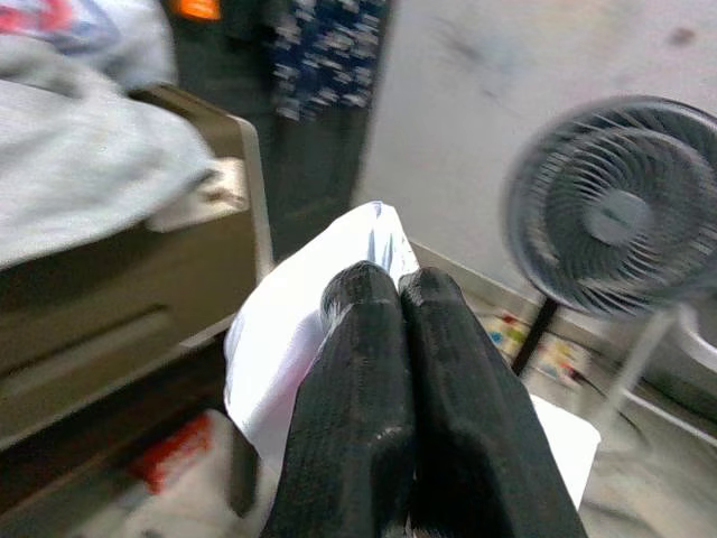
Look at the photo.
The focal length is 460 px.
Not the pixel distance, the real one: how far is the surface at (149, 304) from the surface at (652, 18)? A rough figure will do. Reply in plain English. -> About 123 centimetres.
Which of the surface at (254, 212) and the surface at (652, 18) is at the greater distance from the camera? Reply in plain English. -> The surface at (652, 18) is the more distant one.
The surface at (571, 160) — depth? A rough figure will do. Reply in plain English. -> That's 54 centimetres.
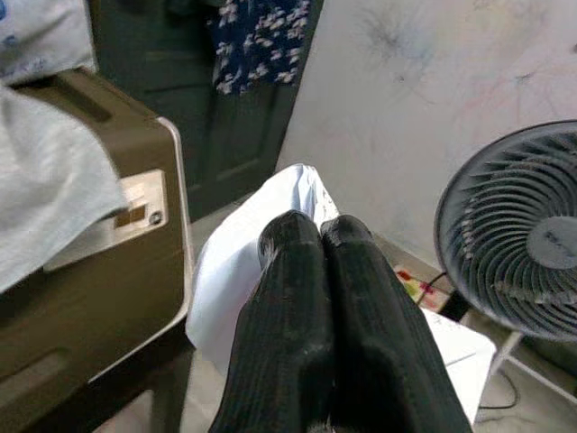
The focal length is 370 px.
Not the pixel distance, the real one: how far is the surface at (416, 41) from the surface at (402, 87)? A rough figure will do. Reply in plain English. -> About 14 centimetres.
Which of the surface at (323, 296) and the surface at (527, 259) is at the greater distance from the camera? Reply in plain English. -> The surface at (527, 259) is the more distant one.
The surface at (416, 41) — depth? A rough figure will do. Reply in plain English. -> That's 112 centimetres.
